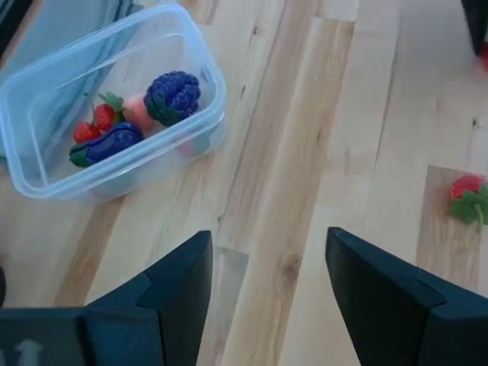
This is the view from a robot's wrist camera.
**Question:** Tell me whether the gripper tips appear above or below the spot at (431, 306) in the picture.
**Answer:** above

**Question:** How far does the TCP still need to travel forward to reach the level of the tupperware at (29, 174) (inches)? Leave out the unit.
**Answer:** 6

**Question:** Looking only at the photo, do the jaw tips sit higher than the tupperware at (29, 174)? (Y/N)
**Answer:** N

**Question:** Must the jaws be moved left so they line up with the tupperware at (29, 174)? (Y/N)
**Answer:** Y

